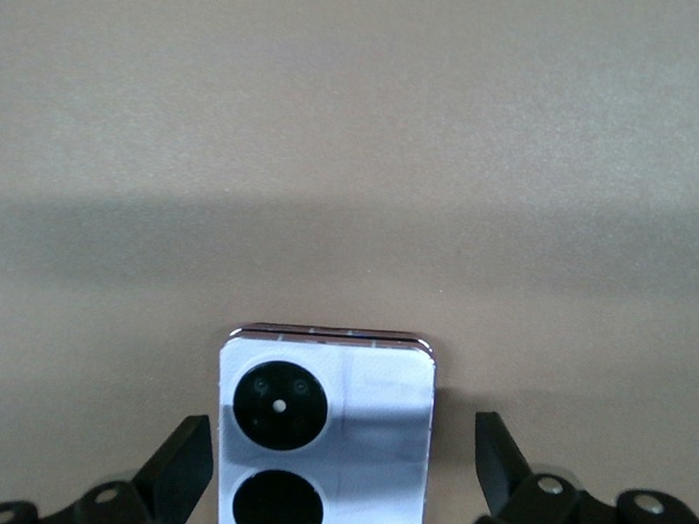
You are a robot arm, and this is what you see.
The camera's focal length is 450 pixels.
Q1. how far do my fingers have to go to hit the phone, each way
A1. Left 5 mm; up 12 mm; back 15 mm

